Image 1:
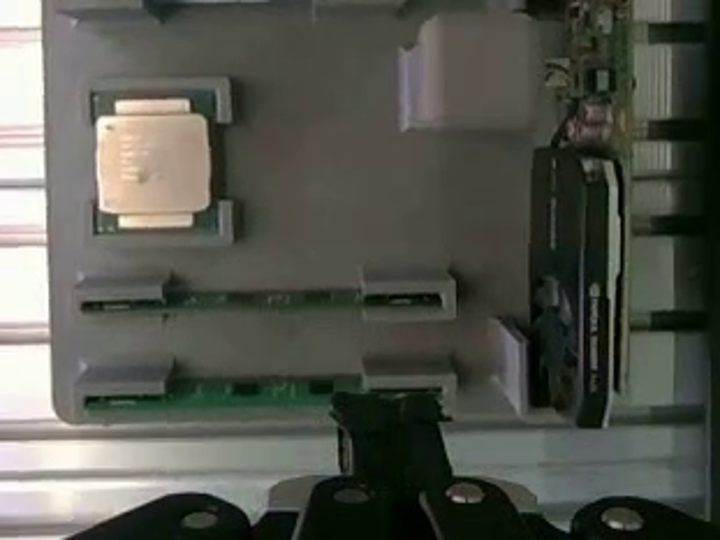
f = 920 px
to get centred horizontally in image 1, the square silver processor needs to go right.
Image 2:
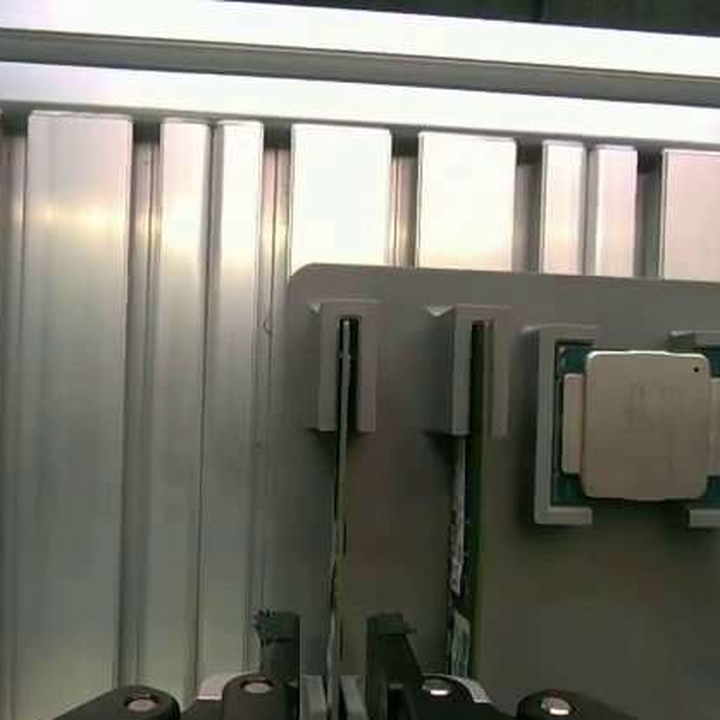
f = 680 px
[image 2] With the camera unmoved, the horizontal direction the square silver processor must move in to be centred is left.
